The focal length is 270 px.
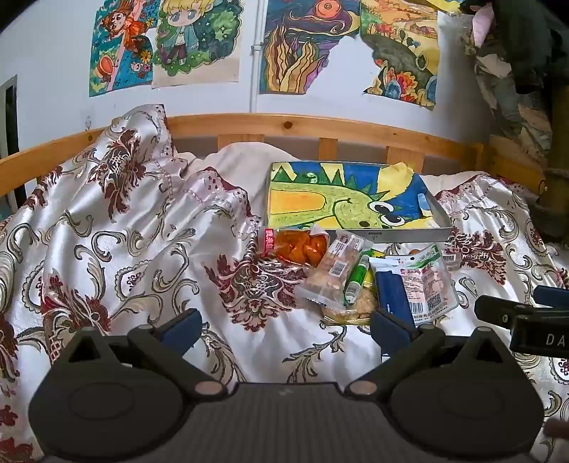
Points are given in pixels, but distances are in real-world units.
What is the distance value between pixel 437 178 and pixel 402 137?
14.2 cm

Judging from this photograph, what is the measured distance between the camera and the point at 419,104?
0.618 metres

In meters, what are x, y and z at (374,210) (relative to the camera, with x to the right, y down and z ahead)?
(0.175, -0.075, 0.507)

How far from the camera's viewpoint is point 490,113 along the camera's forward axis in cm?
60.1

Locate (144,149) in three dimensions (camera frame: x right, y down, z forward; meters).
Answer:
(-0.268, -0.185, 0.419)

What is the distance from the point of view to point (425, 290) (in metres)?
0.304

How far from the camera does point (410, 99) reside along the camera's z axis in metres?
0.613

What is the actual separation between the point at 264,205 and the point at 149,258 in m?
0.266

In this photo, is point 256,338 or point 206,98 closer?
point 256,338

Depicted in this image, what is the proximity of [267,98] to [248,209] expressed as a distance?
33.9 cm

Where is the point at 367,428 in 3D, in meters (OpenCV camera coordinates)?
(0.017, 0.038, 0.045)

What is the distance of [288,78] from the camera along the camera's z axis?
588 millimetres

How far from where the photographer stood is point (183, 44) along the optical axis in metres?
0.514

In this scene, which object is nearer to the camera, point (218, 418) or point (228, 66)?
point (218, 418)

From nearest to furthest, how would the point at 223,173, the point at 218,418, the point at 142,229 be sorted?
the point at 218,418 → the point at 142,229 → the point at 223,173

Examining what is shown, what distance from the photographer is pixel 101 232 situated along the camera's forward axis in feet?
0.968

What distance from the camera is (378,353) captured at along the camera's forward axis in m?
0.228

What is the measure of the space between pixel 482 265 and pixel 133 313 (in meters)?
0.481

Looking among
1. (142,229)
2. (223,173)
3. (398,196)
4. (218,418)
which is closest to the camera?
(218,418)

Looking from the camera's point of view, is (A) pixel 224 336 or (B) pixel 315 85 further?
(B) pixel 315 85

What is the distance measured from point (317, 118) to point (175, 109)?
0.388 m

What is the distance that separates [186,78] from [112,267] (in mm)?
561

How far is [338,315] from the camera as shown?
0.287 meters
